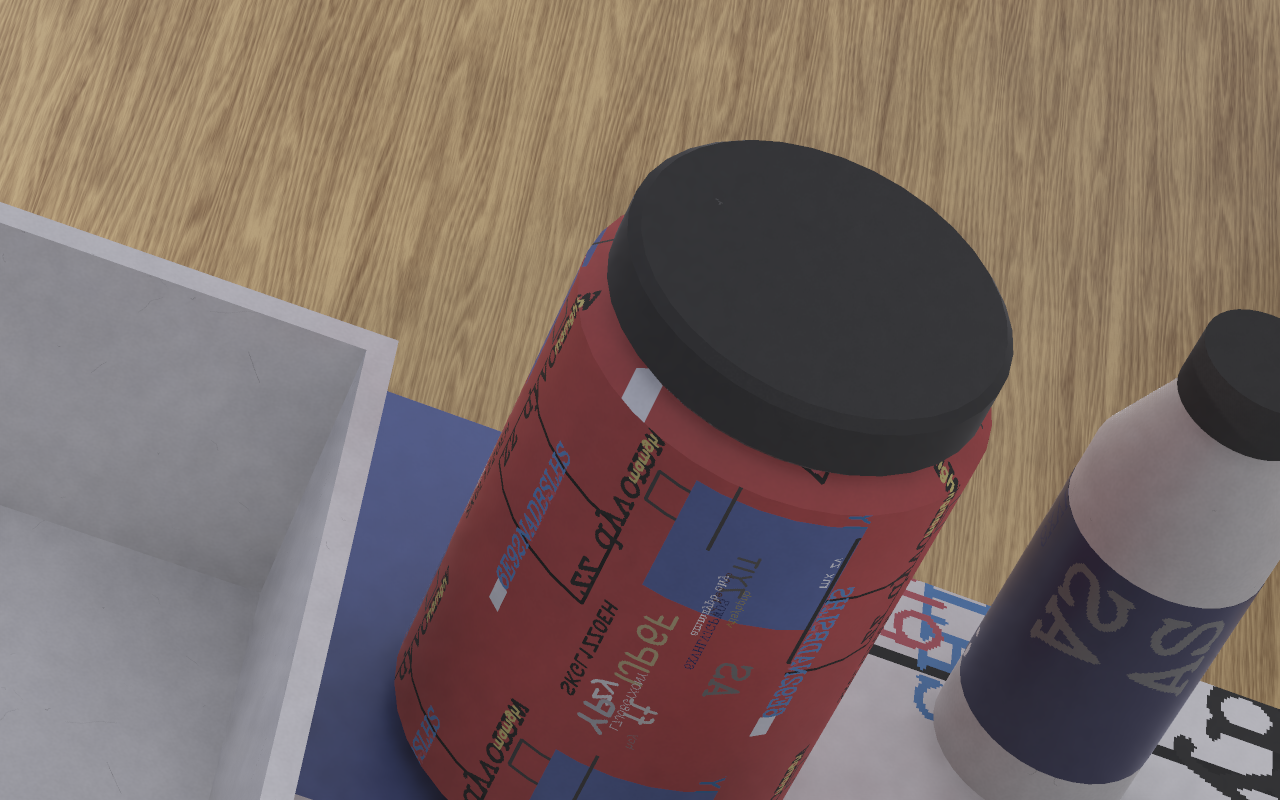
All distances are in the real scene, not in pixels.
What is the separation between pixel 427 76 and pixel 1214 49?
1.666ft

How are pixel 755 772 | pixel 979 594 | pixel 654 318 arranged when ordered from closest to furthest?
pixel 654 318
pixel 755 772
pixel 979 594

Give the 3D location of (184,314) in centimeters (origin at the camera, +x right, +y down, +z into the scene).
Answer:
(-8.9, -1.7, 82.9)

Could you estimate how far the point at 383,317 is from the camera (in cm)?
198.0

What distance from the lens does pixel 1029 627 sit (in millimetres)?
890

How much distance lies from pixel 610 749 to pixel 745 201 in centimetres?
11.0

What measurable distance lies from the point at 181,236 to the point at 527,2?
0.300 metres

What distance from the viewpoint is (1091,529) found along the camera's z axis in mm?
870

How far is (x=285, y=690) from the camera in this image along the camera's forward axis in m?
0.759

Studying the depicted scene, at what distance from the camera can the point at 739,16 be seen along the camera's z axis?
2250 mm

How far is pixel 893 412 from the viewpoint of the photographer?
2.538ft

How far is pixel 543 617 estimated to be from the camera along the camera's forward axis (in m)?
0.814

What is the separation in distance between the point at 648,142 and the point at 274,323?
4.345 feet

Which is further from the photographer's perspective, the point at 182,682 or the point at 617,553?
the point at 182,682

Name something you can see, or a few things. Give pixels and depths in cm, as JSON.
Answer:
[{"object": "bottle", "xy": [1127, 582], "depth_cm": 86.8}]

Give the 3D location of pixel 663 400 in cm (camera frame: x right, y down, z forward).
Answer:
(0.4, 0.0, 77.9)

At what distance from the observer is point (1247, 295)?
2235mm

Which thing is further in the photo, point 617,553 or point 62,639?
point 62,639
